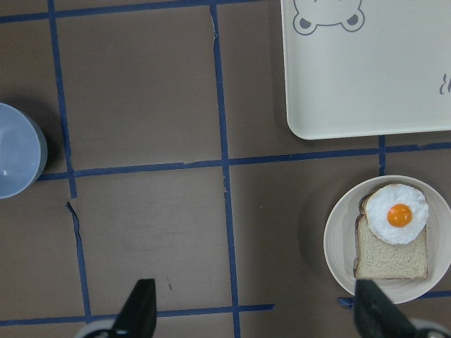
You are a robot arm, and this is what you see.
From the hand's current position, the plate at (339, 232) is to the right.
To be level with the plate at (339, 232), the gripper must still advance 34.4 cm.
